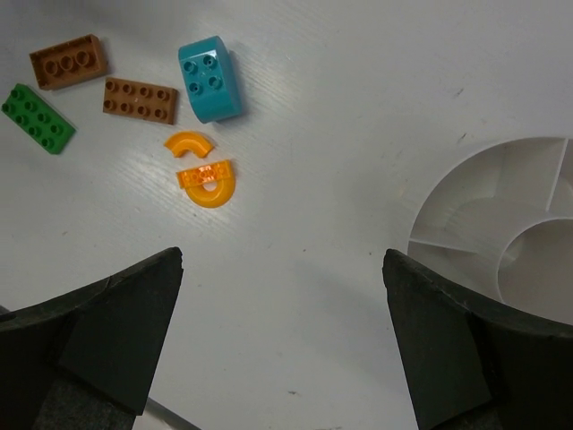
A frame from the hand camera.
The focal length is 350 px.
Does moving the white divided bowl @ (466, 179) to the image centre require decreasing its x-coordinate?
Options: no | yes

yes

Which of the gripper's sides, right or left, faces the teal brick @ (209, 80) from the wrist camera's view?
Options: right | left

left

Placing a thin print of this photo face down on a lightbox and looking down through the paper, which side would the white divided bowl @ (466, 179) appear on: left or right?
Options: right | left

left

